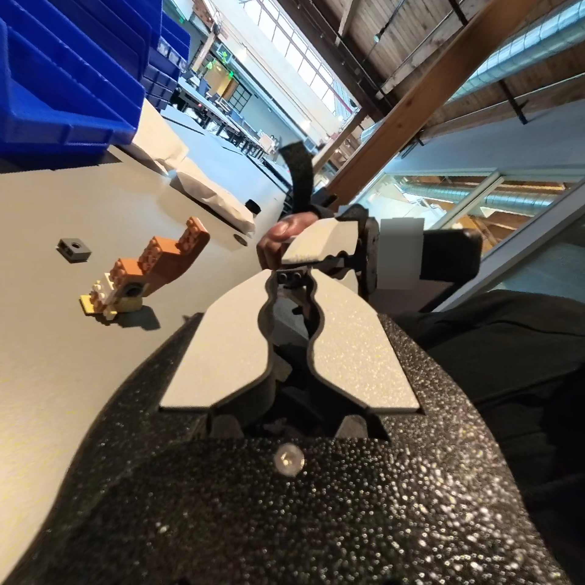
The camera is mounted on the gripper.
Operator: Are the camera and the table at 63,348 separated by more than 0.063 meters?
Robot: Yes
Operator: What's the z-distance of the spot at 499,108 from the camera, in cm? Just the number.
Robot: 318.0
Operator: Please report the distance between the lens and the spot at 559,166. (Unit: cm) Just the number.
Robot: 199.3
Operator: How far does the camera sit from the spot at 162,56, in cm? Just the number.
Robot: 50.0
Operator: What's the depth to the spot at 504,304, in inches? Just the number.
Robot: 14.0
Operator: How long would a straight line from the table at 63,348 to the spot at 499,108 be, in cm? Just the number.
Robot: 479.5
